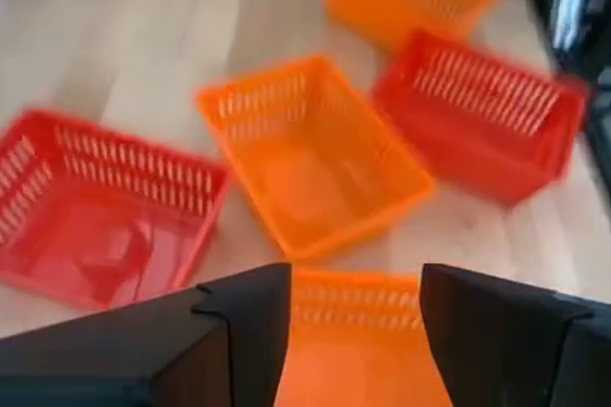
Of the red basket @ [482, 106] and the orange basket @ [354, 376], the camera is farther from the red basket.
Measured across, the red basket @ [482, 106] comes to sixteen centimetres.
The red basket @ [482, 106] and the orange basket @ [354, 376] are twenty-seven centimetres apart.
